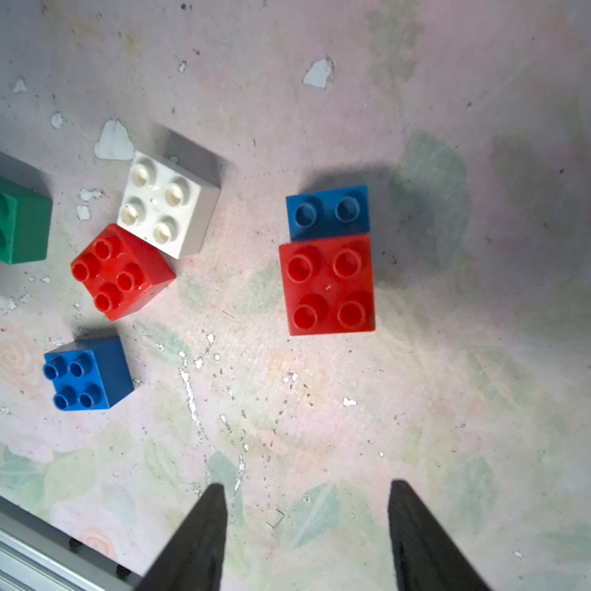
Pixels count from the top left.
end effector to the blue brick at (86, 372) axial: 0.074m
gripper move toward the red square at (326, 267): right 0.009m; up 0.046m; forward 0.047m
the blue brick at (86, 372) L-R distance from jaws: left 0.109m
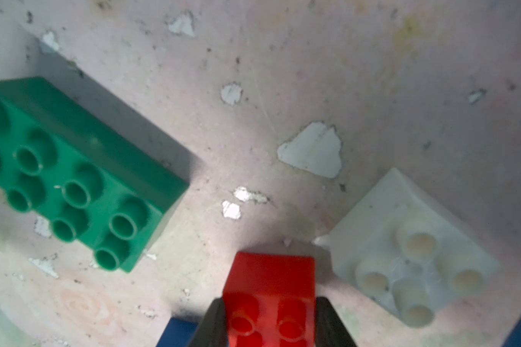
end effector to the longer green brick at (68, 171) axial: 0.007m
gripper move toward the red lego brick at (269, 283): right 0.002m; up 0.010m; forward 0.000m
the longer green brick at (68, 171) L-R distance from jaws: left 0.061m
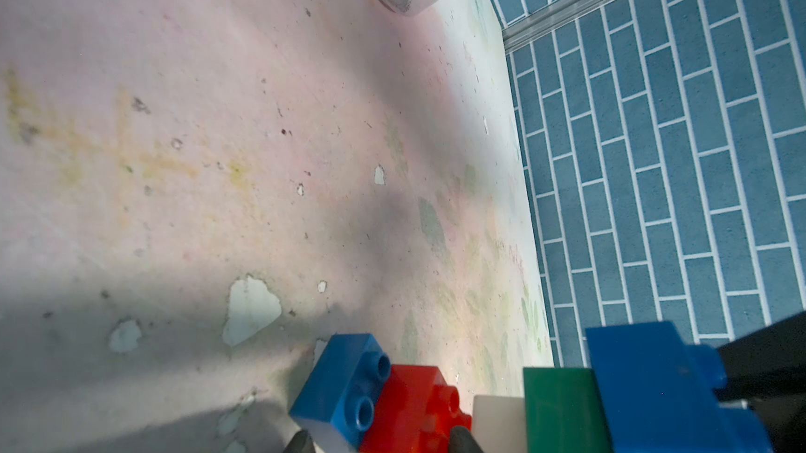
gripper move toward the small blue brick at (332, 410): left 0.014m; up 0.008m; forward 0.001m
